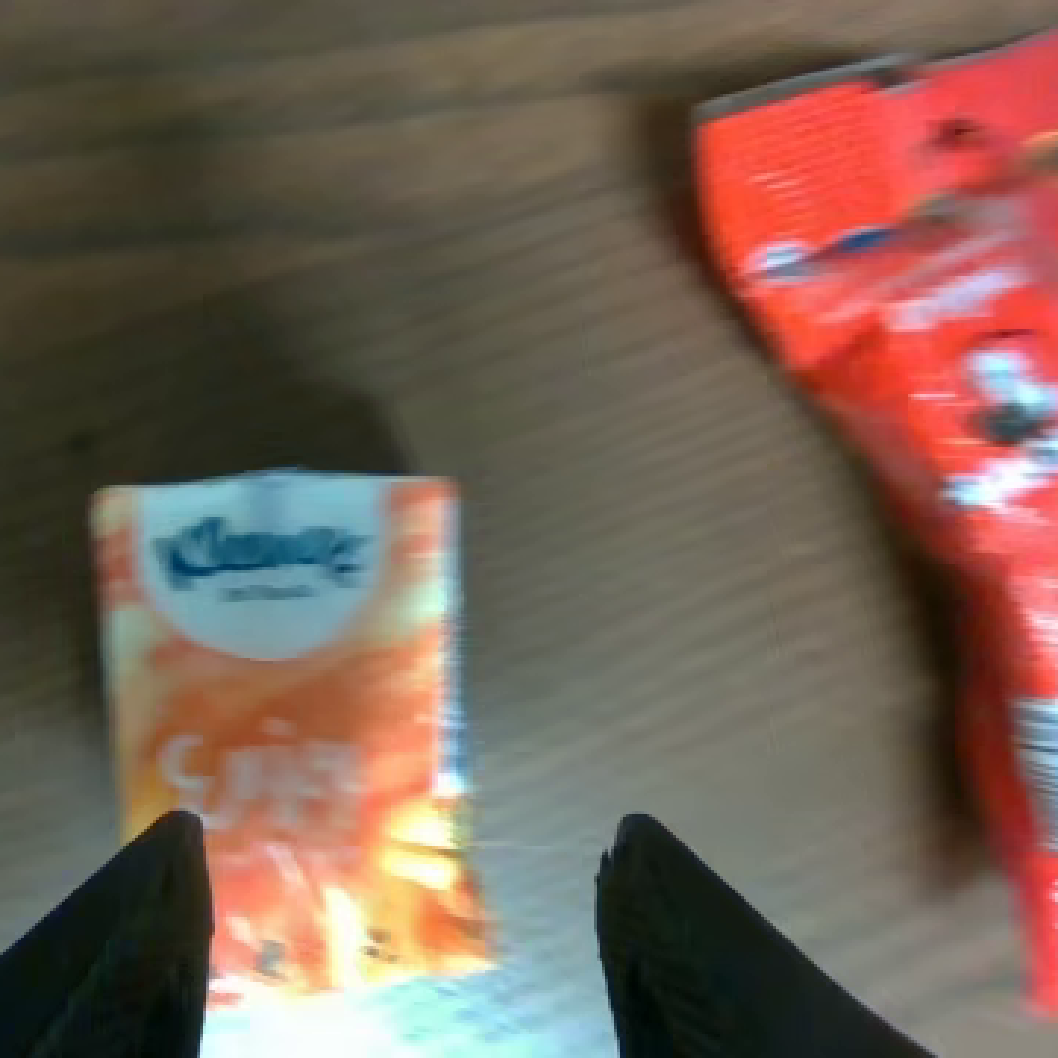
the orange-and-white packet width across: 4.7 centimeters
